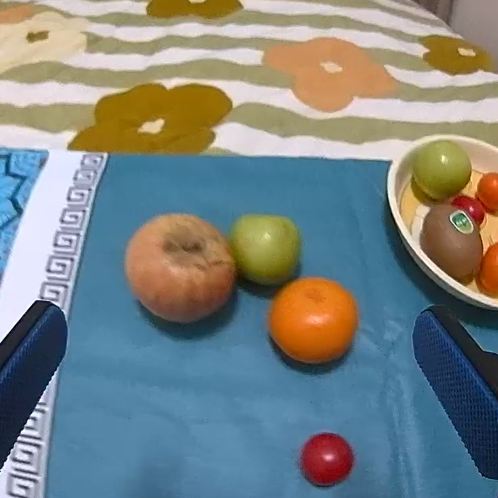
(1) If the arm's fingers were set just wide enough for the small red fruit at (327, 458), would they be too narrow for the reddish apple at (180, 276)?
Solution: Yes.
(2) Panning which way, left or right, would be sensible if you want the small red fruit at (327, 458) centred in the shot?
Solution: Right.
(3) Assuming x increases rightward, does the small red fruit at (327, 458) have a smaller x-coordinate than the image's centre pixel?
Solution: No.
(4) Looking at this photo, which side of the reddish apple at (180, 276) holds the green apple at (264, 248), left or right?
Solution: Right.
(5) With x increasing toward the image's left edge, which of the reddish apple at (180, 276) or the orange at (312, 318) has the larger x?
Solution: The reddish apple.
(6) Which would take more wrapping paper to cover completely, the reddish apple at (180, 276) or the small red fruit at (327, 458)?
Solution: The reddish apple.
